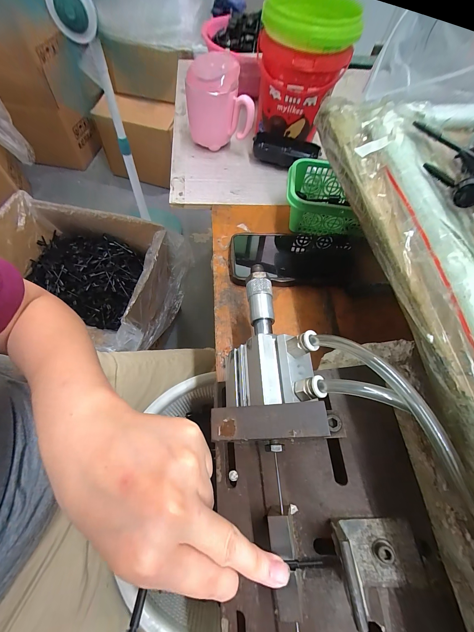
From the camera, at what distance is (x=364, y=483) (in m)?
0.18

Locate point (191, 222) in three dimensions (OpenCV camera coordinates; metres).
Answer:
(-0.248, -0.485, 1.344)

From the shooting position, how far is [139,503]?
0.10 m

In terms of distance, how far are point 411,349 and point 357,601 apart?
0.18 meters

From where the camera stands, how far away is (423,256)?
0.17 m

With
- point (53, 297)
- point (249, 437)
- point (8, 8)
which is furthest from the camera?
point (8, 8)

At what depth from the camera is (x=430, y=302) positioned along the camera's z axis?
15.3cm

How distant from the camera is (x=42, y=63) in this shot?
107.5cm

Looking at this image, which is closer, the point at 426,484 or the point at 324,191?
the point at 426,484

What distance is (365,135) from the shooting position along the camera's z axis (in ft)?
0.77

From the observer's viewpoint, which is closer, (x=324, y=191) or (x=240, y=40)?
(x=324, y=191)

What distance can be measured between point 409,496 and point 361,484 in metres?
0.03

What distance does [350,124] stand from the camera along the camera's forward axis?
24.7 centimetres

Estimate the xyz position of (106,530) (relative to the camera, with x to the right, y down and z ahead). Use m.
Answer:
(-0.058, 0.095, 0.100)

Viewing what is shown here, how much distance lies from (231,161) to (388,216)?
0.33 meters

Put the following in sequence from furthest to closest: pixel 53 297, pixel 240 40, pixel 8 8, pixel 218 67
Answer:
pixel 8 8, pixel 240 40, pixel 218 67, pixel 53 297

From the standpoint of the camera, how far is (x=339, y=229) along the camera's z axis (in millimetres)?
350

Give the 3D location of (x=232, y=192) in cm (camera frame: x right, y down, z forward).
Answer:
(-0.9, -18.9, 40.0)

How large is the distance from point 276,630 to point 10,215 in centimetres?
104.2

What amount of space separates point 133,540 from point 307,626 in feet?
0.49

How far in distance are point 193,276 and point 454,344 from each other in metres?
1.03

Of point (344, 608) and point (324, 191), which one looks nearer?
point (344, 608)

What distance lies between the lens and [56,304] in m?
0.25
